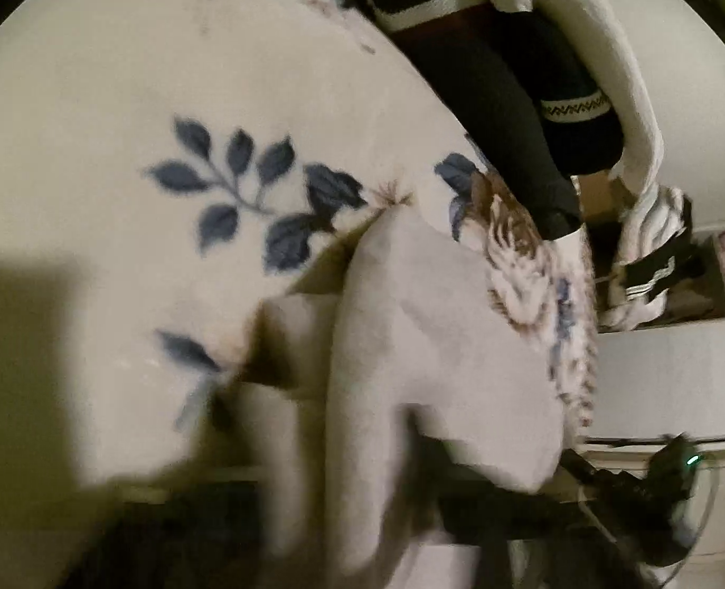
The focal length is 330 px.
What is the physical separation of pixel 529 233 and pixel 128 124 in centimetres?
31.9

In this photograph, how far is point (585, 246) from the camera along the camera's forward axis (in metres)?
0.517

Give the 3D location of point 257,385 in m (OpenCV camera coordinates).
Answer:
(-0.035, 0.030, 0.101)

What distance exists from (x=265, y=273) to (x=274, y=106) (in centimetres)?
7.8

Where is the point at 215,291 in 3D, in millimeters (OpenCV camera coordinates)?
(-50, -2, 104)

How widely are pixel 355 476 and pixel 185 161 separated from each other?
12.3cm

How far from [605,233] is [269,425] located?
195.2 cm

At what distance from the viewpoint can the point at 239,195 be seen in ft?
0.374

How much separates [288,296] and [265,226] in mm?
29

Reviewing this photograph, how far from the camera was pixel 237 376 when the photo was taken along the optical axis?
105 mm

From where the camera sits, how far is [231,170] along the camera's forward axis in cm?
11.2

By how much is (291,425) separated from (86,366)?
0.070 meters

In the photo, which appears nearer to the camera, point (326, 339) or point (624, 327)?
point (326, 339)

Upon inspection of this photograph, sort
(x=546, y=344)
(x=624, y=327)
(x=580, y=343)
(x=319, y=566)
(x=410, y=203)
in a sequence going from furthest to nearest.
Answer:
(x=624, y=327)
(x=580, y=343)
(x=546, y=344)
(x=410, y=203)
(x=319, y=566)

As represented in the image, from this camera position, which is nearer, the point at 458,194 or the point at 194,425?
the point at 194,425

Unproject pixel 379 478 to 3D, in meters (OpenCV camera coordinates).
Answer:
(0.006, 0.057, 0.091)

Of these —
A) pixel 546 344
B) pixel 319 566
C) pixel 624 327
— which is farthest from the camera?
pixel 624 327

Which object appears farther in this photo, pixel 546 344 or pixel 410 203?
pixel 546 344

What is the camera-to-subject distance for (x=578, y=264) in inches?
17.16

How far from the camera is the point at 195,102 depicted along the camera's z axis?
0.101 m

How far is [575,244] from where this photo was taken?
43.7cm

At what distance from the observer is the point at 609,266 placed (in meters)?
1.436

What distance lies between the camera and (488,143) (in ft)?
0.800
